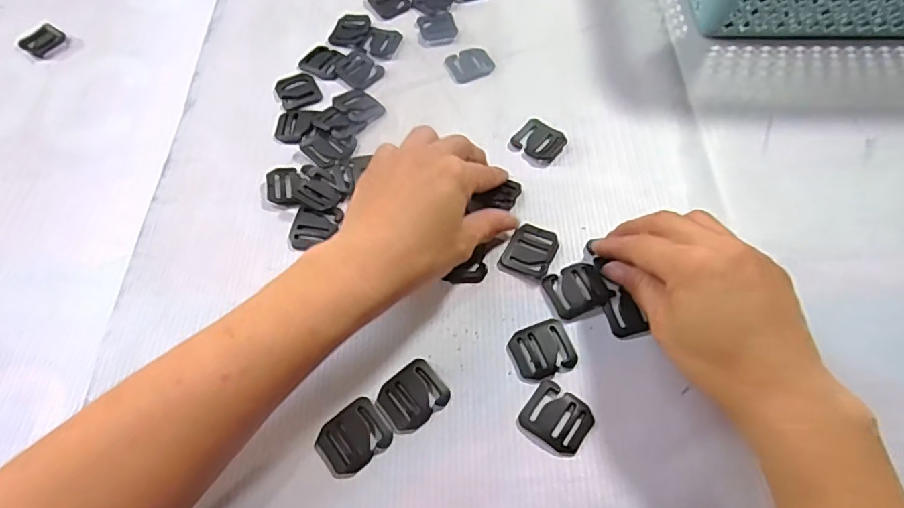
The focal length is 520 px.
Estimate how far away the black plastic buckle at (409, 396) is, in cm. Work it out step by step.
Edge pixels: (387, 420), (439, 378)
True size ~ 3.8 cm
Size in pixels = sqrt((439 - 387)**2 + (420 - 378)**2) = 67 px
Distance from the camera = focal length * true size / size in pixels = 520 * 3.8 / 67 = 29.5 cm
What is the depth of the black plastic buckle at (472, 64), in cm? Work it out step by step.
Edge pixels: (449, 73), (490, 57)
True size ~ 3.6 cm
Size in pixels = sqrt((490 - 449)**2 + (73 - 57)**2) = 44 px
Distance from the camera = focal length * true size / size in pixels = 520 * 3.6 / 44 = 42.5 cm
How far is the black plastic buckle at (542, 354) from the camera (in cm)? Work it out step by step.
Edge pixels: (513, 362), (570, 339)
True size ~ 3.6 cm
Size in pixels = sqrt((570 - 513)**2 + (362 - 339)**2) = 61 px
Distance from the camera = focal length * true size / size in pixels = 520 * 3.6 / 61 = 30.7 cm
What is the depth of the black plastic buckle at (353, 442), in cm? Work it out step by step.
Edge pixels: (323, 461), (381, 416)
True size ~ 4.0 cm
Size in pixels = sqrt((381 - 323)**2 + (461 - 416)**2) = 73 px
Distance from the camera = focal length * true size / size in pixels = 520 * 4.0 / 73 = 28.5 cm
